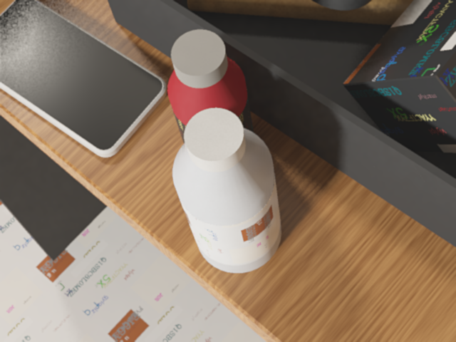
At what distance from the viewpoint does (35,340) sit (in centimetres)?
146.3

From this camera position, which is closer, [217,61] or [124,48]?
[217,61]

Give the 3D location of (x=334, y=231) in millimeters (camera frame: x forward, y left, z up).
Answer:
(552, -68, -38)

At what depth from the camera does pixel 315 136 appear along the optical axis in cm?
55.2

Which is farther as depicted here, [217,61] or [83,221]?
[83,221]

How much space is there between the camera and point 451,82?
470 mm

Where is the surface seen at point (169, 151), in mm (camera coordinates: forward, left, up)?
(589, 39, 13)

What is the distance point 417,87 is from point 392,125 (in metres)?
0.058

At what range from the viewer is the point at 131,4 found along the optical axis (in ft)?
1.935

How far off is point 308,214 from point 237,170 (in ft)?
0.410

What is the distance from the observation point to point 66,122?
597 millimetres

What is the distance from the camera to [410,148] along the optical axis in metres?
0.552

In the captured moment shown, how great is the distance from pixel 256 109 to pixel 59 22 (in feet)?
0.541

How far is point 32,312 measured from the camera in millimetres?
1485

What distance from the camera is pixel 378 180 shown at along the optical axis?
540 millimetres

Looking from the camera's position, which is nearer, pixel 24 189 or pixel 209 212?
pixel 209 212

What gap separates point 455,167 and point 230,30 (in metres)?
0.186
